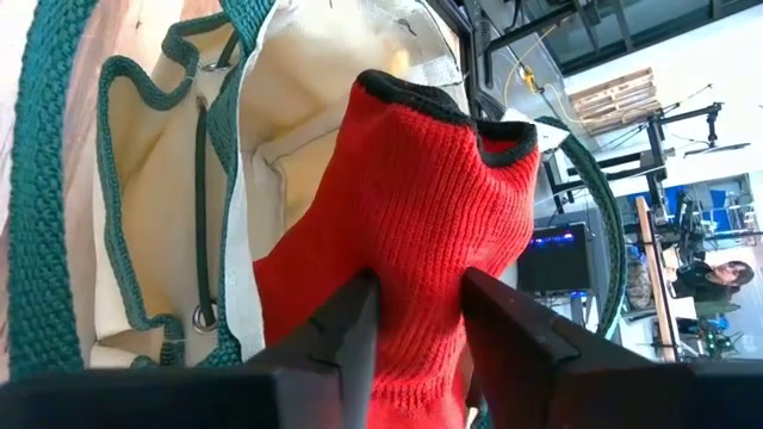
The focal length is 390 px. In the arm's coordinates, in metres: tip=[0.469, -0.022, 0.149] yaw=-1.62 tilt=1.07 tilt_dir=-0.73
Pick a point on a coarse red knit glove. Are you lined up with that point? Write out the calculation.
Coarse red knit glove: at (417, 240)
Where the gripper would land if lowered straight down: (426, 278)
Error right in the image ≈ -0.017 m
Error up in the image ≈ 0.005 m
Image right, in the arm's axes = (cos(yaw), sin(yaw)) = (cos(-1.62), sin(-1.62)) = (-0.049, -0.999)
Image up, in the arm's axes = (-sin(yaw), cos(yaw)) = (0.999, -0.049)
Move = error right × image right + error up × image up = -0.017 × (-0.049, -0.999) + 0.005 × (0.999, -0.049) = (0.006, 0.017) m
Target = tip + move = (0.469, -0.022) + (0.006, 0.017) = (0.475, -0.005) m
Distance to move = √(0.006² + 0.017²) = 0.018 m
Lined up (within 0.02 m)? 0.018 < 0.02, so yes
